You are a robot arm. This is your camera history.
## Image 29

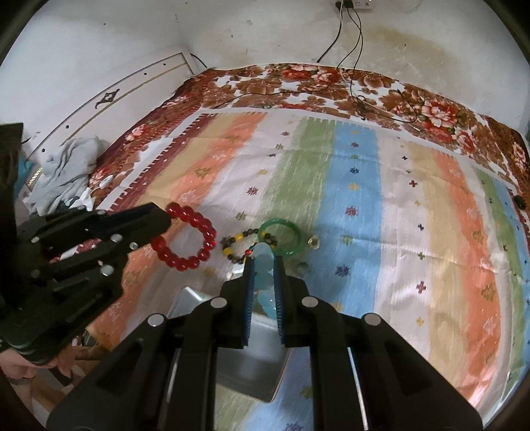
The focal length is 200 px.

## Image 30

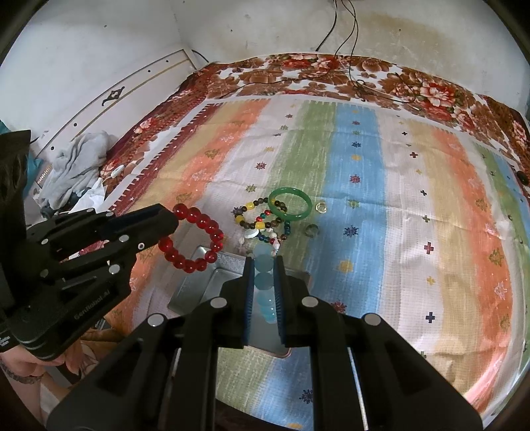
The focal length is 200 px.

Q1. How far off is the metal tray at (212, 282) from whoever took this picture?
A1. It's about 0.277 m away.

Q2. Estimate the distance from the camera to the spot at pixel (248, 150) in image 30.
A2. 0.459 m from the camera.

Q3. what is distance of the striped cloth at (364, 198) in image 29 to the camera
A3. It's roughly 0.358 m from the lens.

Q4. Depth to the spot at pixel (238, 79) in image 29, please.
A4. I'd estimate 0.820 m.

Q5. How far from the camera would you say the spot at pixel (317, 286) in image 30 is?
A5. The spot at pixel (317, 286) in image 30 sits about 0.256 m away.

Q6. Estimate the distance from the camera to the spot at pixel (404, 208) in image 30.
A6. Roughly 0.298 m from the viewpoint.

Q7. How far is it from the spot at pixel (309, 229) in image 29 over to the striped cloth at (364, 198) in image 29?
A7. Approximately 0.131 m.

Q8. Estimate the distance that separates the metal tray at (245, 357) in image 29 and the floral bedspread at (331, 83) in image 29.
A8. roughly 0.971 m

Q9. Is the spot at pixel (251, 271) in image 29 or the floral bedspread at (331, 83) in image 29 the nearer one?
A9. The spot at pixel (251, 271) in image 29 is nearer.

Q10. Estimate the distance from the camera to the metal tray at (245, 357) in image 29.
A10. About 0.215 m from the camera.

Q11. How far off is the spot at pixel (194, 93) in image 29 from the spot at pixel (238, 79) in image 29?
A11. ~0.221 m

